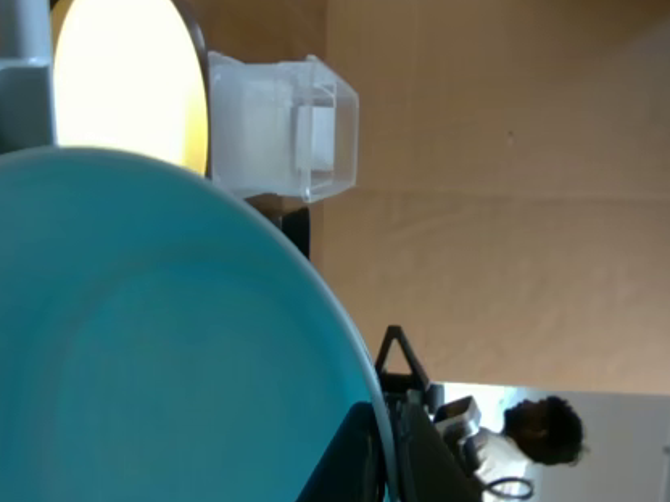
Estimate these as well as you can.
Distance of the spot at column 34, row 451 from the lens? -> 13.4 centimeters
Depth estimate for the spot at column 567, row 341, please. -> 103.4 centimeters
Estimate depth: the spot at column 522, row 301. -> 103.4 centimeters
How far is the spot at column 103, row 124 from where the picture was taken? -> 33.9 centimeters
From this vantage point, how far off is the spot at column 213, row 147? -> 50.5 centimeters
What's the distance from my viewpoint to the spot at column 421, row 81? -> 98.9 centimeters
